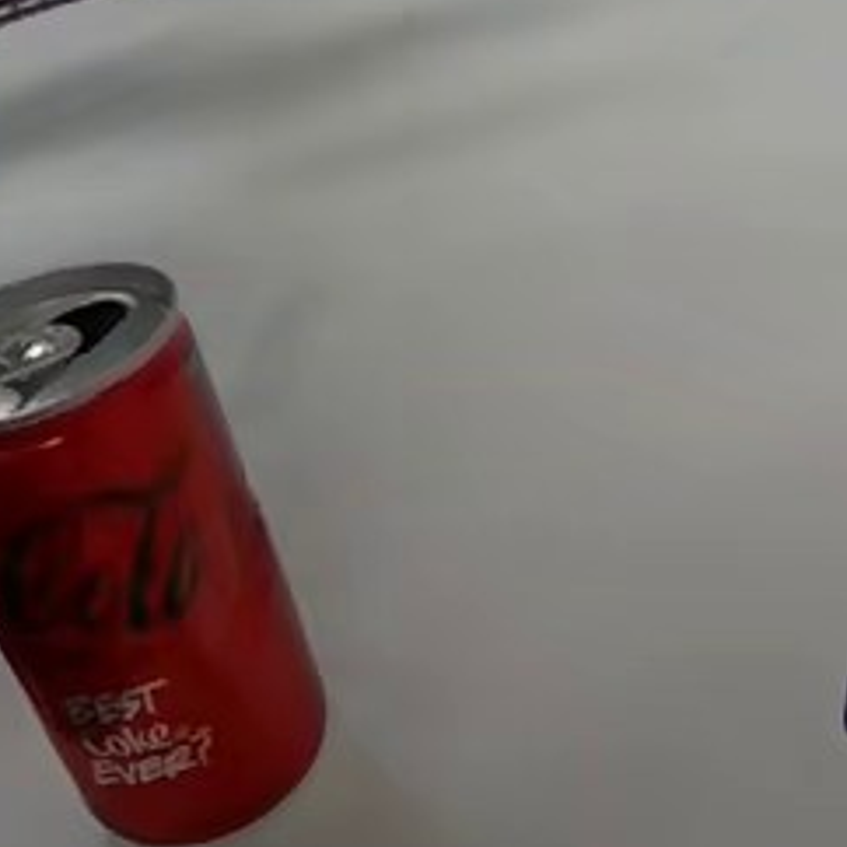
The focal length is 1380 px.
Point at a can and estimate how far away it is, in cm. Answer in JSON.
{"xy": [113, 554], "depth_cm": 22.6}
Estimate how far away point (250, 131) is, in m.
0.598
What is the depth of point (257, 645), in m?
0.250
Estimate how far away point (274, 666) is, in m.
0.255
